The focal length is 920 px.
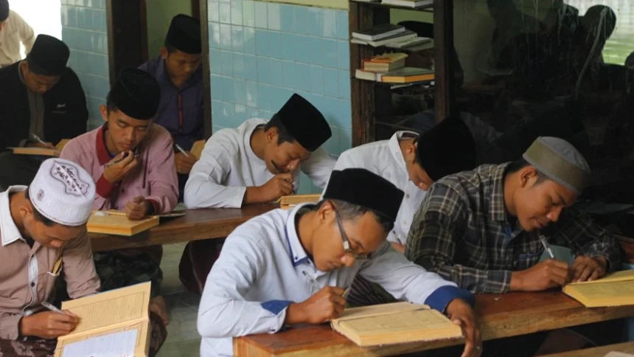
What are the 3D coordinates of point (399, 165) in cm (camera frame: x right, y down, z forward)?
(38, -6, 423)

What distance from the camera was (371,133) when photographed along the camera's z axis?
206 inches

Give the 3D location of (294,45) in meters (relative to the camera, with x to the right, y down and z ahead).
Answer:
(-0.14, -0.83, 5.77)

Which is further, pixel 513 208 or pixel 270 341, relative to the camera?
pixel 513 208

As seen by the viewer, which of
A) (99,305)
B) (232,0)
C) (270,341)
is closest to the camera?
(270,341)

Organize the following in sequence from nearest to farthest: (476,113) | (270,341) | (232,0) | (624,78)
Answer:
1. (270,341)
2. (624,78)
3. (476,113)
4. (232,0)

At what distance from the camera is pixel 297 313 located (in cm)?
255

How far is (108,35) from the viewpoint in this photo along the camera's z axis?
830cm

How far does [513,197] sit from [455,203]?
0.69ft

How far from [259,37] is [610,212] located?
282cm

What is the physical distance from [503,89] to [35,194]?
2.43 meters

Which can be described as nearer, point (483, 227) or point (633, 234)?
point (483, 227)

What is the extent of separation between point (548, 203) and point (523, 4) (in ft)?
4.87

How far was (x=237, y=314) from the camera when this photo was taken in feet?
8.18

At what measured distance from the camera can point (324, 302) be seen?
254cm

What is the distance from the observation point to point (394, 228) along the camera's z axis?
424 cm

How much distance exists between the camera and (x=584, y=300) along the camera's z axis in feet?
9.53

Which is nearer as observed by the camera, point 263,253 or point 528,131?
point 263,253

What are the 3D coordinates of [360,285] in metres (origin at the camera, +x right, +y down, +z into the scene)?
(0.16, 0.39, 3.35)

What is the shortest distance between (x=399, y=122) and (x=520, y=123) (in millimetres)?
831

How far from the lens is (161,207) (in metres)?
4.39

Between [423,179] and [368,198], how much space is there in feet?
4.62

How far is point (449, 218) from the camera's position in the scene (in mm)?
3256
